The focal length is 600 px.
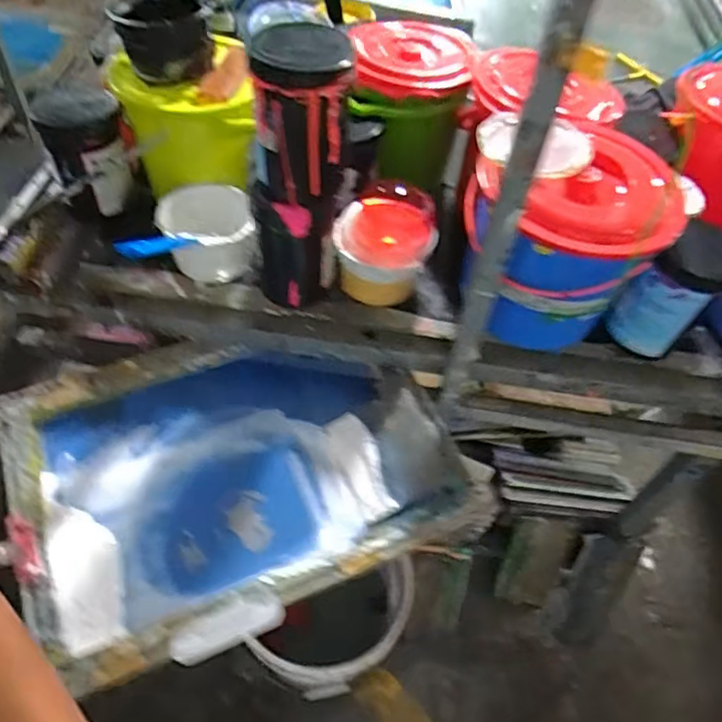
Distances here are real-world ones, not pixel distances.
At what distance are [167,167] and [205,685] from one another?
97.9cm

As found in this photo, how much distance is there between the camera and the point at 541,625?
4.276ft

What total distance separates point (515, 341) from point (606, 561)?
65.0cm

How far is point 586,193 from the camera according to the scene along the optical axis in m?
0.66

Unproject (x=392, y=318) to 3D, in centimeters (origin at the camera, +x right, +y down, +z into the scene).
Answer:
(4.4, -5.9, 82.5)

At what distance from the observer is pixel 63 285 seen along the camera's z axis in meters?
0.82

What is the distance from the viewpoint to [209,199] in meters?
0.82

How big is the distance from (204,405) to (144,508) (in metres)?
0.16

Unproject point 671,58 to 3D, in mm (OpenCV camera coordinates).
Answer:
(714, -696, 1382)

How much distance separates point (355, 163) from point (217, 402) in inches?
15.30

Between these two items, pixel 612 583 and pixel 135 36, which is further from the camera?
pixel 612 583

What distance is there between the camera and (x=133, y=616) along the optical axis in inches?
27.58

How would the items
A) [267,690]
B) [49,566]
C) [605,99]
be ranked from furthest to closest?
[267,690] > [605,99] > [49,566]

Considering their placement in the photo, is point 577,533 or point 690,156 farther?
point 577,533

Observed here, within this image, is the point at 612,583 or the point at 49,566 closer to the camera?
the point at 49,566

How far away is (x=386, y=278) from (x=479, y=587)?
0.86 meters

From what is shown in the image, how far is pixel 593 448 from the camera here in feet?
4.47

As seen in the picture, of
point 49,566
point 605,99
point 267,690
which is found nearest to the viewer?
point 49,566

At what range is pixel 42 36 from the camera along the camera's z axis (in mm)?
1899

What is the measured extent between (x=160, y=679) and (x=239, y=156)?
39.58 inches

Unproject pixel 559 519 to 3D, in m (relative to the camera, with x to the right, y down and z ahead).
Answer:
(0.404, 0.323, 1.225)

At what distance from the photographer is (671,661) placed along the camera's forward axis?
4.332 feet

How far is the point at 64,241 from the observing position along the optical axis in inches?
33.10
